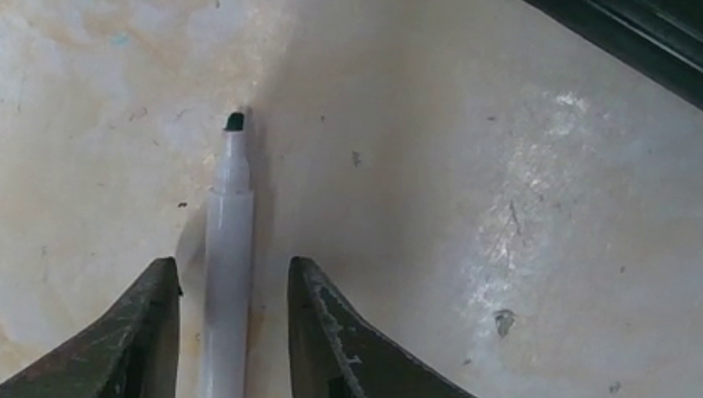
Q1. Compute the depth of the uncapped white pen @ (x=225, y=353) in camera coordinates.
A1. 15.6 cm

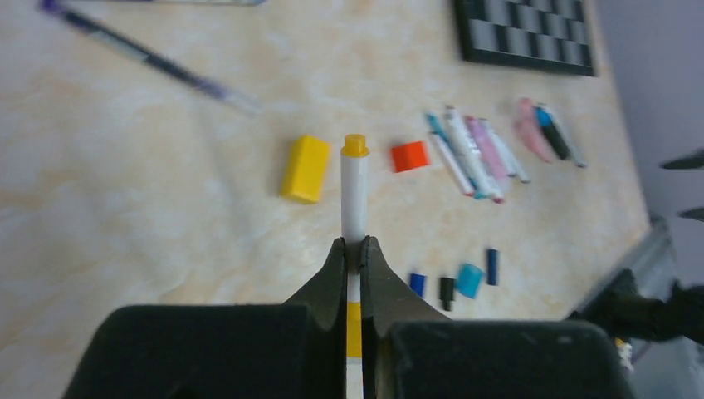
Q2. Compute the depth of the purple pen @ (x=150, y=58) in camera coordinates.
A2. 24.9 cm

